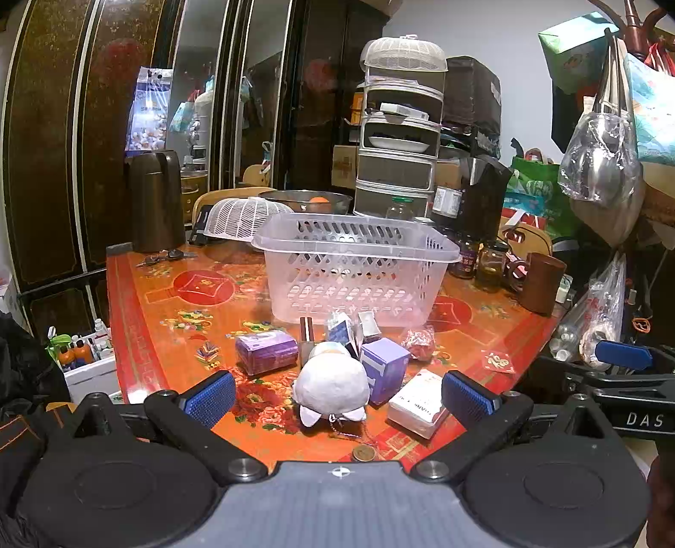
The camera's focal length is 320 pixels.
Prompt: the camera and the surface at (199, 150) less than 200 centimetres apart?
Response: Yes

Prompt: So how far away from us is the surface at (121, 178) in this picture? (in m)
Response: 0.957 metres

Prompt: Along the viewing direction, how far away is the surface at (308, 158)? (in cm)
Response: 157.1 centimetres

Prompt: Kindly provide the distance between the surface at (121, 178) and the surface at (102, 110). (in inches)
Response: 11.4 inches

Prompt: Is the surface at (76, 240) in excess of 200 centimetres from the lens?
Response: No

